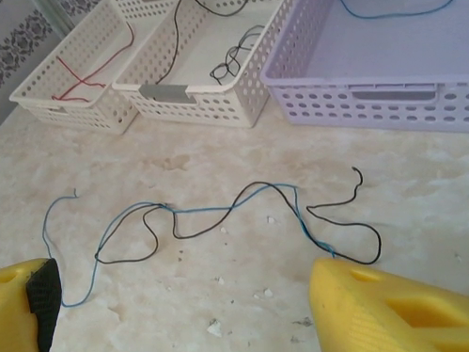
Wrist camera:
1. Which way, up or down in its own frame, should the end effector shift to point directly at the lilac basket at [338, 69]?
down
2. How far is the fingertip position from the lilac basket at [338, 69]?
44.2 centimeters
